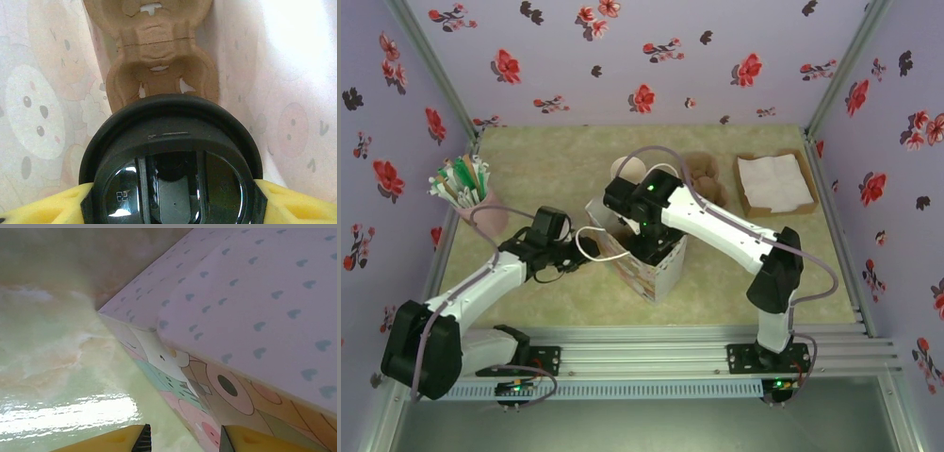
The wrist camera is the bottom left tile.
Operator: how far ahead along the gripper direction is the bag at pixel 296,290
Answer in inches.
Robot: 0.5 inches
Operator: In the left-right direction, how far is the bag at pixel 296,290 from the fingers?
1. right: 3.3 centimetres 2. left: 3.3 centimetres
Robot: 1
